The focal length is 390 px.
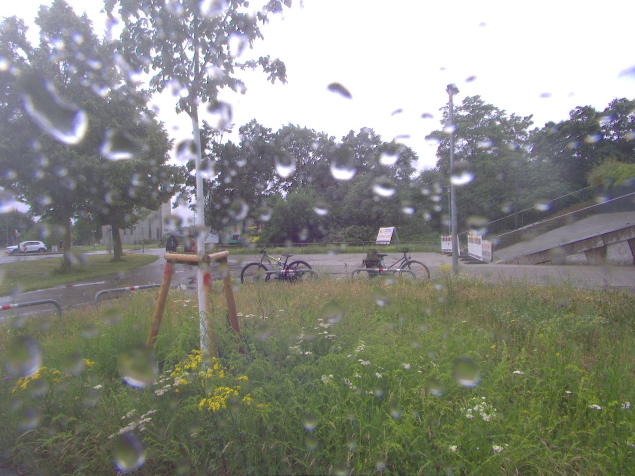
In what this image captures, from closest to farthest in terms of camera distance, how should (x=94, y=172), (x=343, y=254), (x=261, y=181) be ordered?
(x=94, y=172) → (x=343, y=254) → (x=261, y=181)

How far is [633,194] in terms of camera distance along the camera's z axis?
52.7 feet

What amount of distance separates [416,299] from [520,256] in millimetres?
10378

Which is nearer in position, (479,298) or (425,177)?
(479,298)

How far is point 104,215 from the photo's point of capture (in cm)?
2588

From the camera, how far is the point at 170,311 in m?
6.08

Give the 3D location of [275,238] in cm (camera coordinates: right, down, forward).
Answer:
(-447, 1, 4129)

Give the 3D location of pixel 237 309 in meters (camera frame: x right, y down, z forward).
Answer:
(-1.27, 1.09, 6.12)

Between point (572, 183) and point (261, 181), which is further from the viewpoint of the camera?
point (261, 181)

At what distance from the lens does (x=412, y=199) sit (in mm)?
41290

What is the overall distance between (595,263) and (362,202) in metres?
29.2

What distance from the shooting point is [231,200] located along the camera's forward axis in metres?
49.7

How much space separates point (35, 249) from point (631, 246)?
55.4m

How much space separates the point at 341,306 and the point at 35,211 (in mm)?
23661

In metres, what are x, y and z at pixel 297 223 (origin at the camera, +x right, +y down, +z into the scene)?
(-2.30, -1.59, 44.05)

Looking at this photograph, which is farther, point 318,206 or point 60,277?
point 318,206

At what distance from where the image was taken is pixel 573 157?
42125 millimetres

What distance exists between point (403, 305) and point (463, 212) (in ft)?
127

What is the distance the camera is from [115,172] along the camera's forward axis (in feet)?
51.4

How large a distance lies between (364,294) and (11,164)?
15211 mm

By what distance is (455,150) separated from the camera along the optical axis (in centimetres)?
863

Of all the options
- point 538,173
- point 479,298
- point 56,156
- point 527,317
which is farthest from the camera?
point 538,173

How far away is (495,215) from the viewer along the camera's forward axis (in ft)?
134
